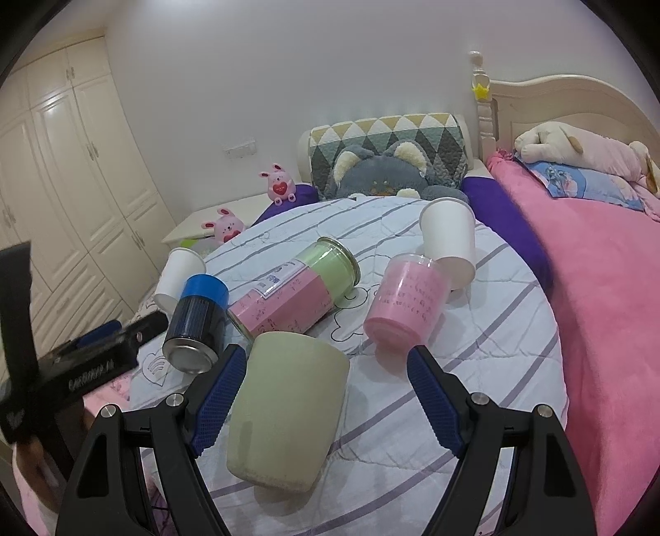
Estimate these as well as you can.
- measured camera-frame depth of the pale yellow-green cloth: Not in frame.
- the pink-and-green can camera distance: 0.23 meters.
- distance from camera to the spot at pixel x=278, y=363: 0.16 meters.
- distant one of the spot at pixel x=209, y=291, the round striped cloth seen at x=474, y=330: The spot at pixel x=209, y=291.
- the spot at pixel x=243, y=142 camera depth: 1.26 meters.
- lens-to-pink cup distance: 0.19 meters.
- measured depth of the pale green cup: 0.14 meters.
